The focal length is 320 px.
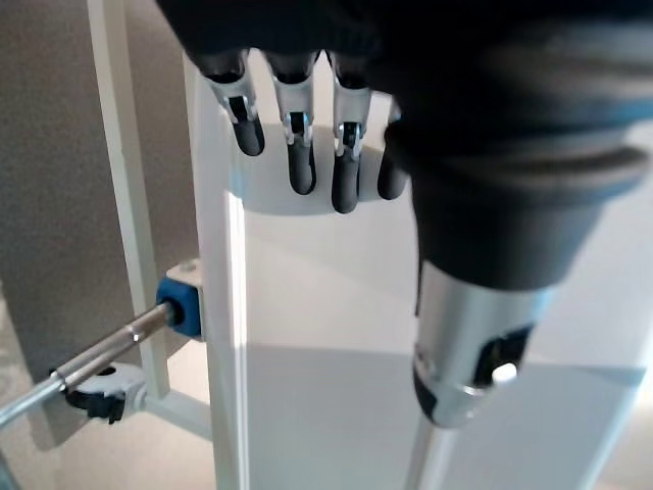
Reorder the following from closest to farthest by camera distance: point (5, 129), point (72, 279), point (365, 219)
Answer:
point (365, 219) → point (5, 129) → point (72, 279)

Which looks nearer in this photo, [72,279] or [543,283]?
[543,283]

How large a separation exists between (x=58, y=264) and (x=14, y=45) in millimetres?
281

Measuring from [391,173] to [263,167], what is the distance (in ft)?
0.24

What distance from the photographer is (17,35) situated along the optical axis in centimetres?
37.6

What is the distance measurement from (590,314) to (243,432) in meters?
0.23

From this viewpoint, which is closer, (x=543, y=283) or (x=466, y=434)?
(x=543, y=283)

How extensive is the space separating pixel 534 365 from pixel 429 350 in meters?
0.09

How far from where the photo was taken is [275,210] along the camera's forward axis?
179 mm

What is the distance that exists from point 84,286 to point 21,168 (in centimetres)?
18.2

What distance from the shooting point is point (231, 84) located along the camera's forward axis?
0.435ft

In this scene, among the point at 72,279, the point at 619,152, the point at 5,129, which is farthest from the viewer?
the point at 72,279

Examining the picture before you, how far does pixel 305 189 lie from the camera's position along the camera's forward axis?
0.17 meters

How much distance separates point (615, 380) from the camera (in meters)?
0.13

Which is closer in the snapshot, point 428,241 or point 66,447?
point 428,241

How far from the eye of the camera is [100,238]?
19.88 inches

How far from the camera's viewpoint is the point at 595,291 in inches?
5.11

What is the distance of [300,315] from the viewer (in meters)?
0.19

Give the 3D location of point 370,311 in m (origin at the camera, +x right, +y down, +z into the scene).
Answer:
(0.021, 0.027, 0.172)

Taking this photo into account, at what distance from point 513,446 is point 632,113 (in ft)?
0.53

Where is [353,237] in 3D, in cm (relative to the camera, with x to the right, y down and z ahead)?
(1.1, -1.3, 16.4)

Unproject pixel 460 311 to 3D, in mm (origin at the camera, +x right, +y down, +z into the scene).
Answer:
(29, 11, 72)

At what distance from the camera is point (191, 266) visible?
290 mm
